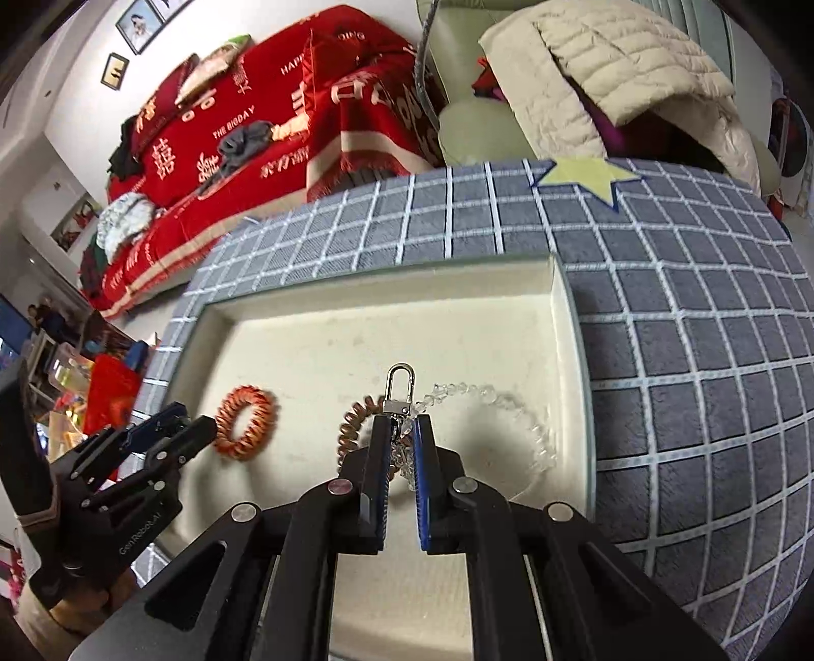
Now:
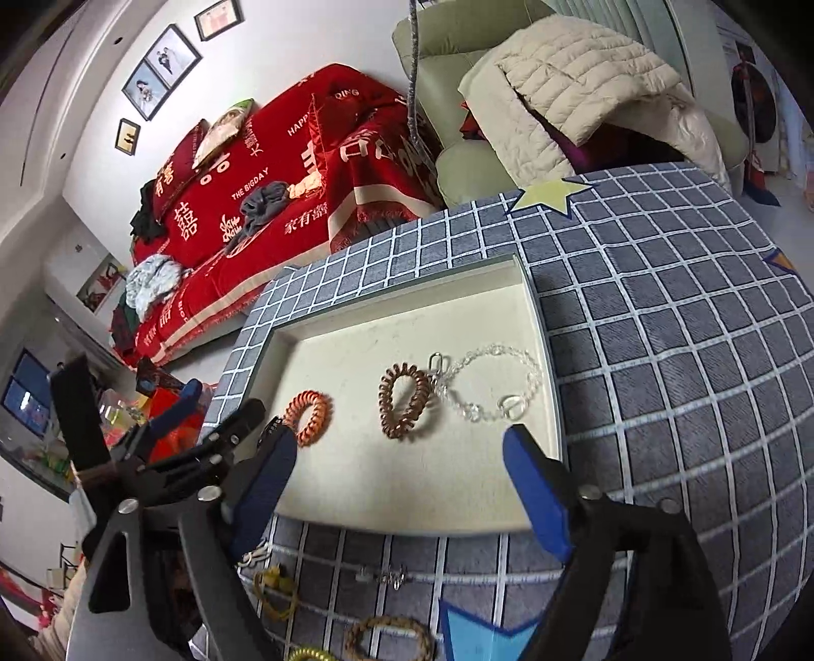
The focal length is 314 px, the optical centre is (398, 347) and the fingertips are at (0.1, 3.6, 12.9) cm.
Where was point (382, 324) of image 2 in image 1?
[345, 317]
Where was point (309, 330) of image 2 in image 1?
[250, 311]
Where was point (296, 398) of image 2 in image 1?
[232, 394]
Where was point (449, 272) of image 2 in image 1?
[450, 263]
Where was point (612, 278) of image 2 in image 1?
[672, 314]
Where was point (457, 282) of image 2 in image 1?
[458, 278]
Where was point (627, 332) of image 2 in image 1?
[684, 403]
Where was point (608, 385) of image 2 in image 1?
[652, 483]
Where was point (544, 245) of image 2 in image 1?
[582, 241]
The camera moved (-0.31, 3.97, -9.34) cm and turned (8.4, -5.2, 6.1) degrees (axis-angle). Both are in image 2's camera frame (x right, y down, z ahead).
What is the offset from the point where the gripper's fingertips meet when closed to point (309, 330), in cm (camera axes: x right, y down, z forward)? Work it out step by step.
Match in image 1: (250, 311)
Lens distortion: small
With the camera's turn undone = (250, 311) rotated by (-8.4, 5.2, -6.1) degrees = (283, 371)
Parallax in y = 371 − 330 = 41 px
Pixels from centre = 371 − 347 = 24 px
Depth = (focal length × move down − pixels from centre × move ahead) ÷ parallax = (314 × 3.97 − 24 × (-9.34)) ÷ 41 = (1246.58 − (-224.16)) ÷ 41 = 1470.74 ÷ 41 = 35.9 cm
Right of the camera ≈ -10.5 cm
Down from the camera ≈ -2.1 cm
Offset = (right, down, depth) − fingertips = (-10.5, -2.1, 35.9) − (0.1, 3.6, 12.9) = (-10.6, -5.7, 23.0) cm
Between the fingers? no
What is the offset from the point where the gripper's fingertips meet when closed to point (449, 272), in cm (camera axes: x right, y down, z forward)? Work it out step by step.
Match in image 1: (450, 263)
Lens distortion: small
With the camera's turn undone = (450, 263) rotated by (-8.4, 5.2, -6.1) degrees = (471, 303)
Parallax in y = 303 − 272 = 31 px
Pixels from centre = 303 − 347 = -44 px
Depth = (focal length × move down − pixels from centre × move ahead) ÷ parallax = (314 × 3.97 − (-44) × (-9.34)) ÷ 31 = (1246.58 − 410.96) ÷ 31 = 835.62 ÷ 31 = 27.0 cm
Right of the camera ≈ 4.5 cm
Down from the camera ≈ -6.7 cm
Offset = (right, down, depth) − fingertips = (4.5, -6.7, 27.0) − (0.1, 3.6, 12.9) = (4.4, -10.3, 14.1) cm
Between the fingers? no
